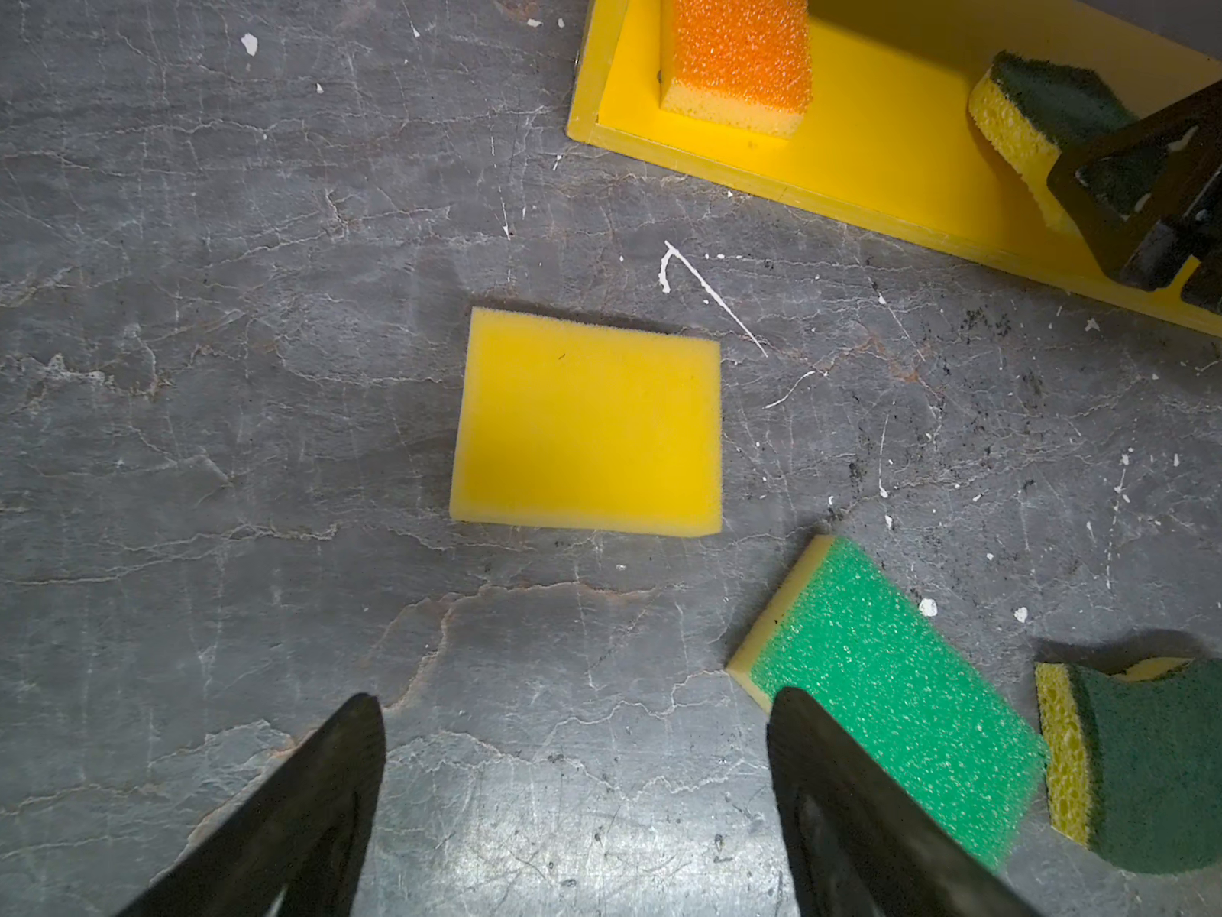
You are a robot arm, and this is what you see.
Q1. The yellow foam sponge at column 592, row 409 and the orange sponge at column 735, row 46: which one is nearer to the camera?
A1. yellow foam sponge

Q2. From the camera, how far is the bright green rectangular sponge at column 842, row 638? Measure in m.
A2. 0.199

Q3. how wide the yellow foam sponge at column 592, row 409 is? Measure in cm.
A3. 9.7

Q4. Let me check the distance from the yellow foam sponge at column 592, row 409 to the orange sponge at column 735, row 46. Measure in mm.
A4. 184

